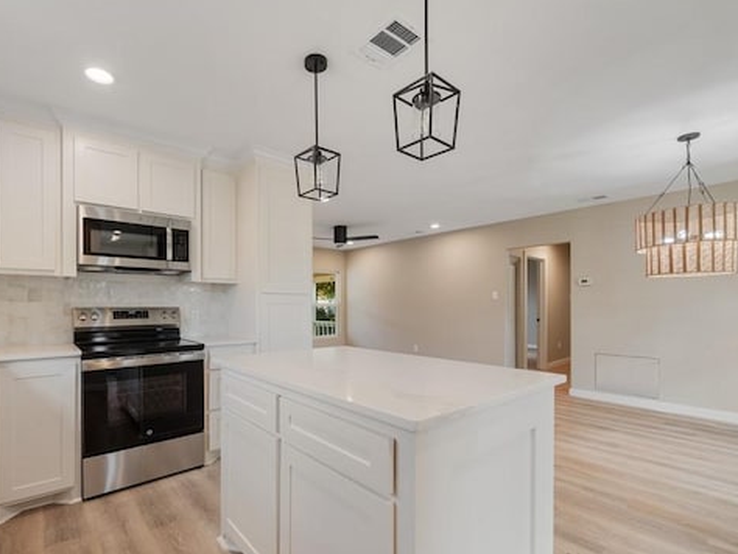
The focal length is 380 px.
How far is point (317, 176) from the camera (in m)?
1.986
